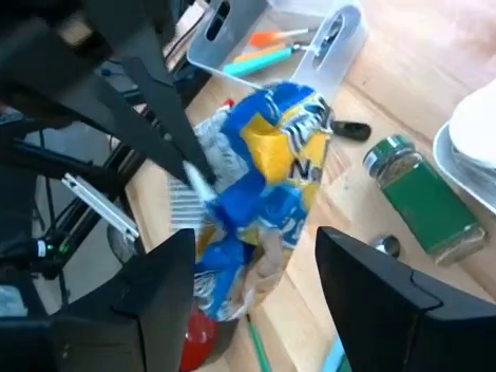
After the wrist spins the camera 360 degrees about its viewing axis, where does the green spice jar appear, right or left? right
If someone accidentally deleted half the image and the green spice jar survived, which half went, left or right? left
